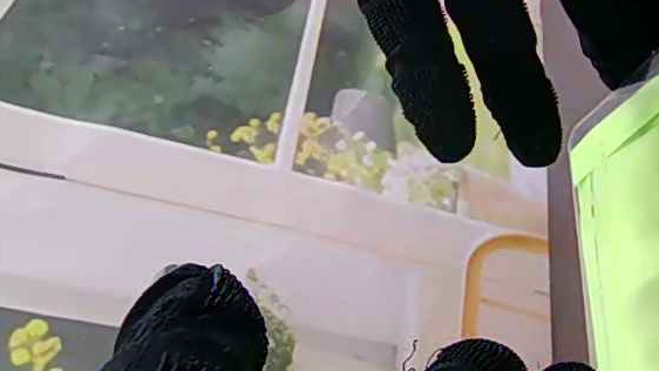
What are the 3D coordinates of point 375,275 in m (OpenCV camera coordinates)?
(0.032, 0.059, 0.420)

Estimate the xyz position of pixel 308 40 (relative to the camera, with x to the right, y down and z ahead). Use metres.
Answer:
(-0.013, -0.115, 0.526)

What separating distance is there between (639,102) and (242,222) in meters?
0.294

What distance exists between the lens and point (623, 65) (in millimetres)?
200

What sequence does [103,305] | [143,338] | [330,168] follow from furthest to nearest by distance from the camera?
[330,168] → [103,305] → [143,338]

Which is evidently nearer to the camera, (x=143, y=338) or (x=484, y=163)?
(x=143, y=338)

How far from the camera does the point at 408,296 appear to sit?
1.364ft

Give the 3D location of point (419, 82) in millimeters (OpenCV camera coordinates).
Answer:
(25, -28, 176)

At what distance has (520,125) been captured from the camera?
18.6 cm

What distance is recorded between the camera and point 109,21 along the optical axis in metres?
0.486

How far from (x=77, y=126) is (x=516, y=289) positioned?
0.303 m

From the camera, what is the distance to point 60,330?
1.170ft

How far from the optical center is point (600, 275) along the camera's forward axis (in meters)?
0.158

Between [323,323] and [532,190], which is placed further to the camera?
[532,190]

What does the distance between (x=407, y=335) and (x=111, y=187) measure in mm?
199

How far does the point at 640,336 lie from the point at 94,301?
0.302 meters

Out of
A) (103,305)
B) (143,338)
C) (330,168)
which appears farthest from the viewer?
(330,168)

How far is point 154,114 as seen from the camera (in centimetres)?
44.5

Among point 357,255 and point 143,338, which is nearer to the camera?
point 143,338

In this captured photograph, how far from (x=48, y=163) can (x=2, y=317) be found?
0.095 m

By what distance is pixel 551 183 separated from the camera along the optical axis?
47.5cm

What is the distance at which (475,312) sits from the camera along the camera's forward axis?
41.8 centimetres

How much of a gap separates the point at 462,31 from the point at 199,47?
33.9 cm
